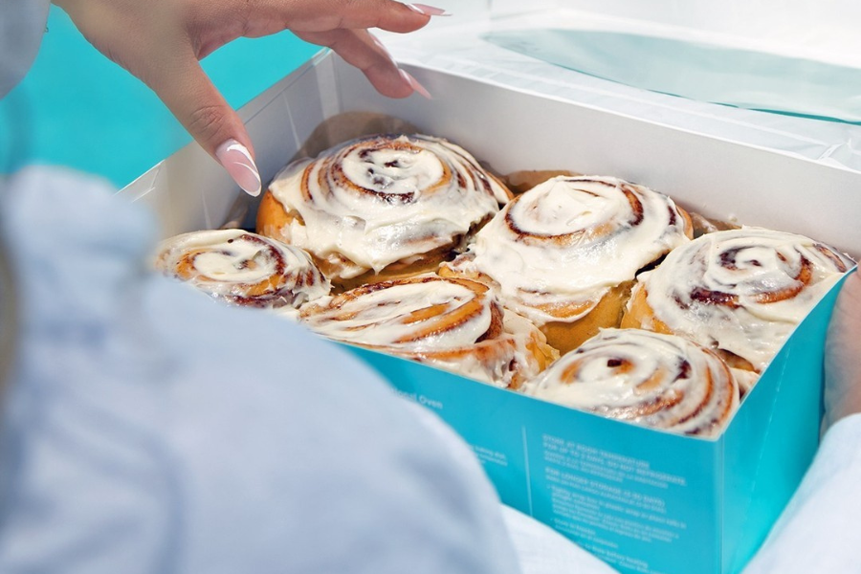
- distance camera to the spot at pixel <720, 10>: 696 mm.
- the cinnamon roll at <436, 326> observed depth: 510 mm.
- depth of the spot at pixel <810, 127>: 634 mm.
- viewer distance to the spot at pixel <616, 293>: 570 mm.
